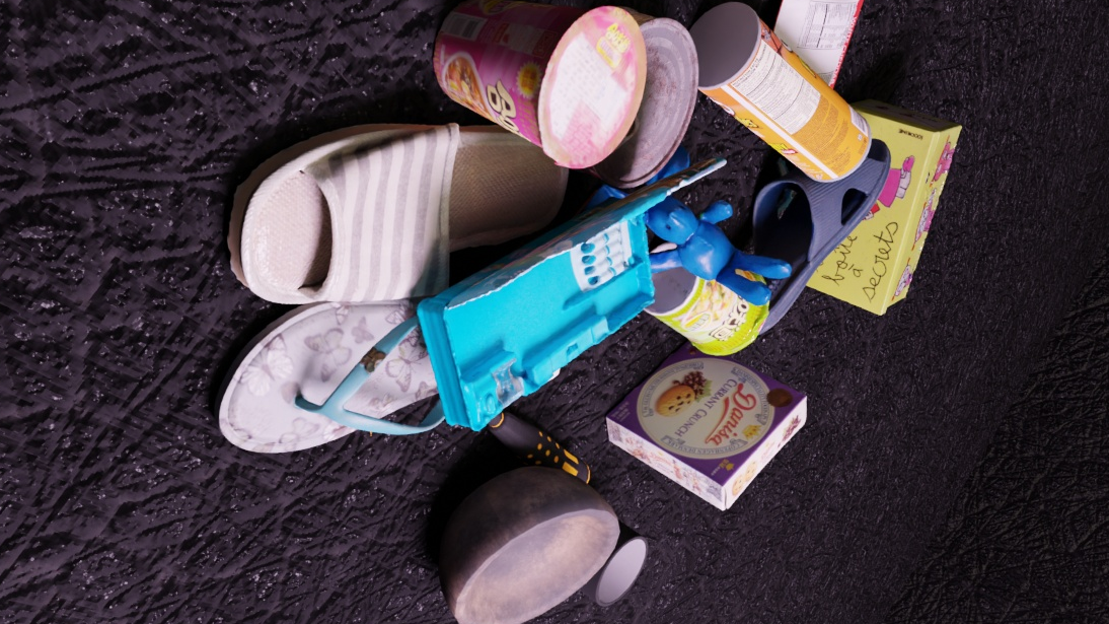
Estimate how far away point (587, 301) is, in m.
0.607
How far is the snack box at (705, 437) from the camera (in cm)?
93.8
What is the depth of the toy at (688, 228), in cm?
79.5
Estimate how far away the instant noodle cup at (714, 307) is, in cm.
88.5
